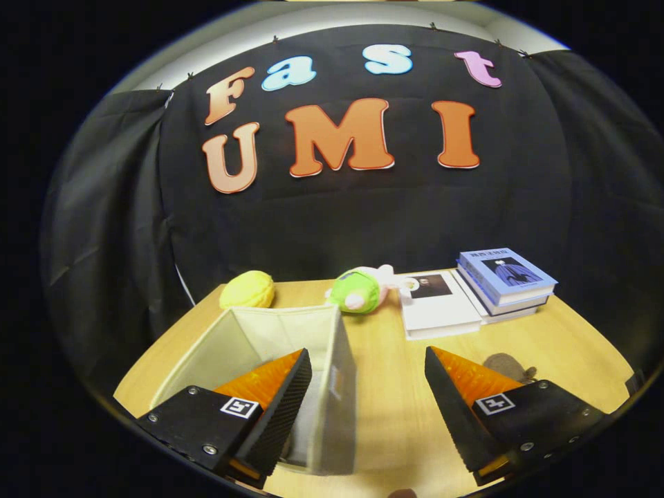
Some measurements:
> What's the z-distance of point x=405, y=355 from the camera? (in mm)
About 362 mm.
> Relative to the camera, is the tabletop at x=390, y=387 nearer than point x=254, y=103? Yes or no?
Yes.
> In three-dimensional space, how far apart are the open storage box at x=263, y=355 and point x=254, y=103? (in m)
About 0.94 m.
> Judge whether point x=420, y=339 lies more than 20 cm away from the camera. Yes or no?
Yes.
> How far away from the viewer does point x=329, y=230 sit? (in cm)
About 80 cm.
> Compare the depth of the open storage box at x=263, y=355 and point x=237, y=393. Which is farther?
The open storage box at x=263, y=355.
